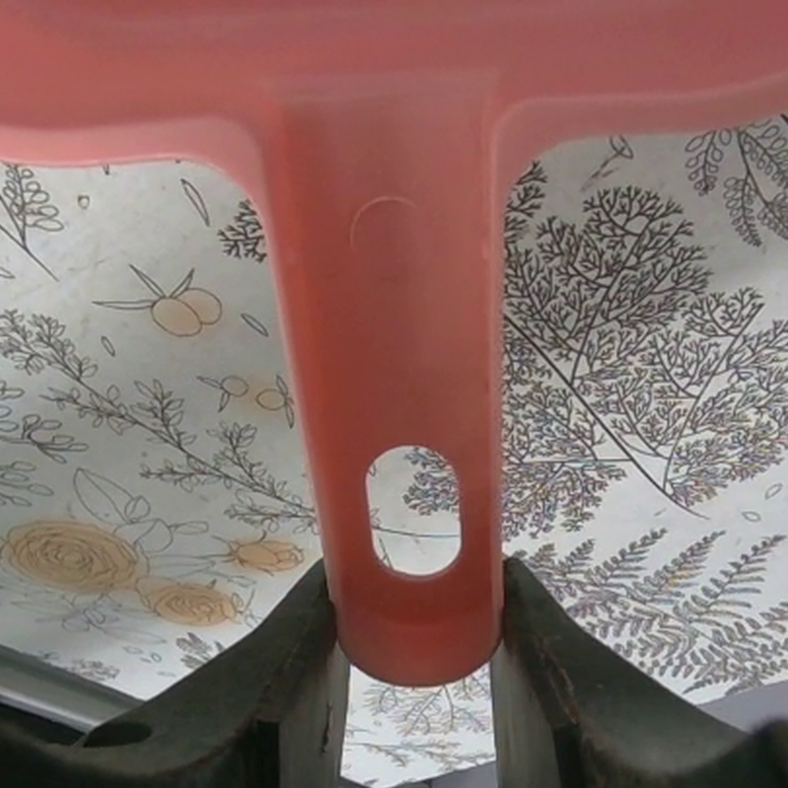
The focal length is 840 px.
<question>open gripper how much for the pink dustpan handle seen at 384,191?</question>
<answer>Roughly 1.0 inches.</answer>
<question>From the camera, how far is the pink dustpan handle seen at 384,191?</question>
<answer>Roughly 3.5 inches.</answer>
